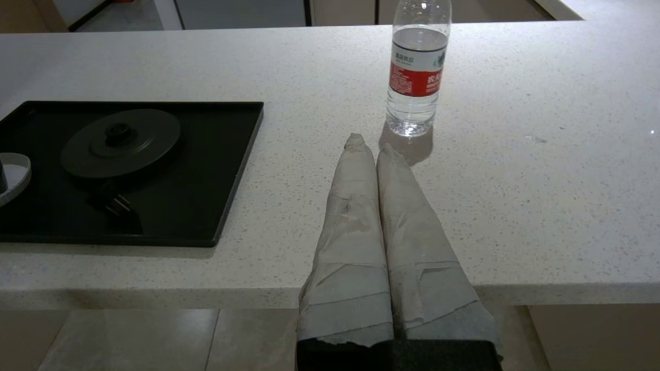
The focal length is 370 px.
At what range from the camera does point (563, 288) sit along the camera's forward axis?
312 millimetres

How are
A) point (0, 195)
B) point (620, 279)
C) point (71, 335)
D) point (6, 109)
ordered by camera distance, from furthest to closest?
point (71, 335), point (6, 109), point (0, 195), point (620, 279)

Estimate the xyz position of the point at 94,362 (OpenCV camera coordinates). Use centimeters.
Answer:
(-64.7, 48.9, 102.5)

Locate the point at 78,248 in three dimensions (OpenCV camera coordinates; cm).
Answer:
(-24.4, 6.1, 36.4)

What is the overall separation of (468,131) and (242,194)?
29.0cm

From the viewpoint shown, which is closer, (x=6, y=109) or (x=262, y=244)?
(x=262, y=244)

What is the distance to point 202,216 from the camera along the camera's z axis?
37.9 centimetres

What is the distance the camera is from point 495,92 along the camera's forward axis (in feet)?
1.72

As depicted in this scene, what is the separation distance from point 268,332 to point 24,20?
2.24 meters

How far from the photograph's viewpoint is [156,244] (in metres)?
0.36

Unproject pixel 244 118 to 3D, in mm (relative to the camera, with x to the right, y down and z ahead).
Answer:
(-114, -90, 503)

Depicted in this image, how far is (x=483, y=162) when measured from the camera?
16.51 inches

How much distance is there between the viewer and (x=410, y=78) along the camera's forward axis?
1.354ft

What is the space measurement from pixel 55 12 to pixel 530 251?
292.7cm

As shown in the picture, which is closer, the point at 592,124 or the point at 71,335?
the point at 592,124

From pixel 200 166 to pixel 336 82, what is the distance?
9.91 inches

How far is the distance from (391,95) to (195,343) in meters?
0.93

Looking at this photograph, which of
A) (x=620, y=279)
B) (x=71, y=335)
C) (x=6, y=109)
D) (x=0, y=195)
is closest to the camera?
(x=620, y=279)

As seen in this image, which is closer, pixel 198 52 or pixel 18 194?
pixel 18 194

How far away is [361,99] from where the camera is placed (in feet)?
1.74

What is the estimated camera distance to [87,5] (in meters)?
2.70

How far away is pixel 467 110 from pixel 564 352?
780mm

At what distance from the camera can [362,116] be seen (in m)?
0.50
